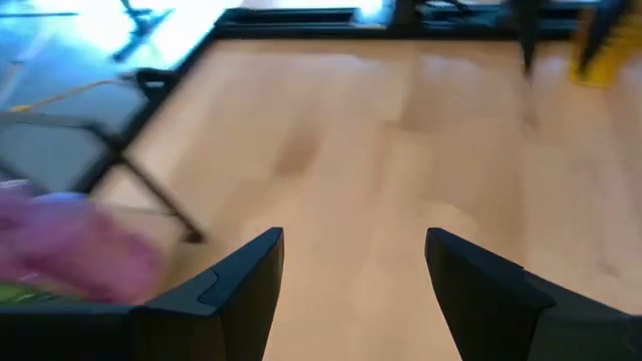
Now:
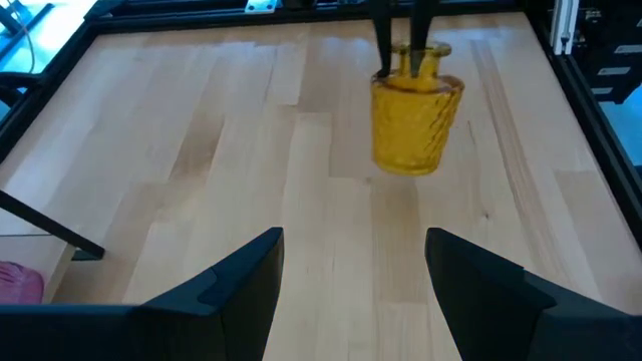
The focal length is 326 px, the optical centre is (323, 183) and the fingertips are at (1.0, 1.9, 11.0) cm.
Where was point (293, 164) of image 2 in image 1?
[389, 182]
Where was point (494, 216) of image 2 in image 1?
[622, 276]
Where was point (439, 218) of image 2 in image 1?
[549, 264]
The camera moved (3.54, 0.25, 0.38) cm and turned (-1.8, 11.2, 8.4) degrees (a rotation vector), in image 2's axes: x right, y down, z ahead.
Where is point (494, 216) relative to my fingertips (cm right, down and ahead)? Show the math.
In image 1: (622, 276)
Lens distortion: small
With the camera's turn undone = (622, 276) rotated by (1.8, -11.2, -8.4) degrees = (528, 219)
Parallax in x = 528 - 494 = 34 px
Pixels from centre = 528 - 323 = 205 px
Depth = (focal length * move right - pixels from centre * move ahead) / parallax = (326 * 3.54 - 205 * 0.38) / 34 = (1154.04 - 77.9) / 34 = 1076.14 / 34 = 31.7 cm
Right of the camera = (x - centre x) * depth / focal length = (494 - 323) * 31.7 / 326 = 16.6 cm
Down from the camera = (y - centre y) * depth / focal length = (216 - 183) * 31.7 / 326 = 3.2 cm
From the fingertips = (right, down, depth) - fingertips = (16.6, 3.2, 31.7) - (1.0, 1.9, 11.0) = (15.6, 1.3, 20.7) cm
Is that point where the fingertips would close? no
